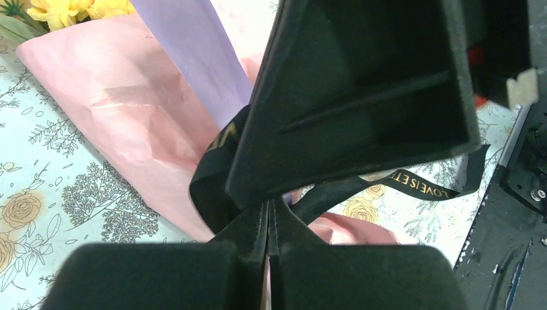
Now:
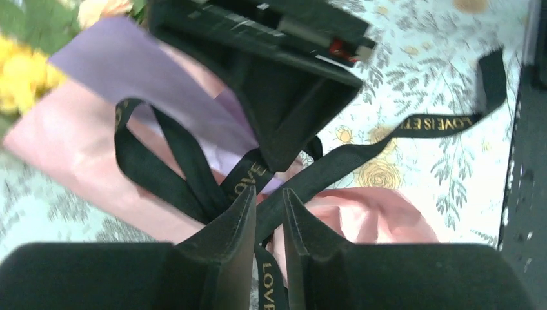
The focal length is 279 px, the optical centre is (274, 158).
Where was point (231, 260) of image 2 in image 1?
on the gripper
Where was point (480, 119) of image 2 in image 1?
[455, 196]
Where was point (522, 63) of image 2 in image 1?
[497, 163]
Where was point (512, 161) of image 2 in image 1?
[468, 240]
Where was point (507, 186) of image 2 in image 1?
[459, 259]
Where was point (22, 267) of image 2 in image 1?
on the gripper
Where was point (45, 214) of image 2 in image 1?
[27, 133]
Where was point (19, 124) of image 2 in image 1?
[45, 36]
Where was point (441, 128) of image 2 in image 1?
[423, 191]
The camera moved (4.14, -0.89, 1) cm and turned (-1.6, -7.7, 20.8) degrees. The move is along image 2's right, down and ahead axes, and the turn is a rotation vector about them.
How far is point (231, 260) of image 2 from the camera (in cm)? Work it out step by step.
In image 1: it moves with the camera, so can't triangulate
Depth ≈ 6.7 cm
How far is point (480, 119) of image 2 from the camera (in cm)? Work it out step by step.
In image 1: (455, 196)
Lens distortion: small
With the camera's turn undone = (455, 196) rotated by (1.6, 7.7, -20.8) degrees = (514, 111)
Parallax in x = 514 − 480 = 34 px
Pixels from centre = 514 − 274 = 240 px
Depth = (focal length × move right − pixels from centre × move ahead) / parallax = (279 × 4.14 − 240 × 1) / 34 = (1155.06 − 240) / 34 = 915.06 / 34 = 26.9 cm
